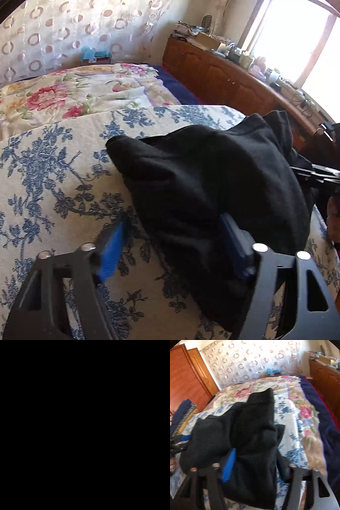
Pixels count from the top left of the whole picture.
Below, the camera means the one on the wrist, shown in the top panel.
closest to lens, the surface at (x=296, y=99) or the pink-flowered quilt at (x=73, y=91) - The pink-flowered quilt at (x=73, y=91)
range to the surface at (x=84, y=179) - 0.130 m
the black garment at (x=204, y=178) distance from lens - 0.118 m
the surface at (x=194, y=167) distance from viewpoint - 0.121 m
viewer distance to the surface at (x=267, y=205) - 0.100 m
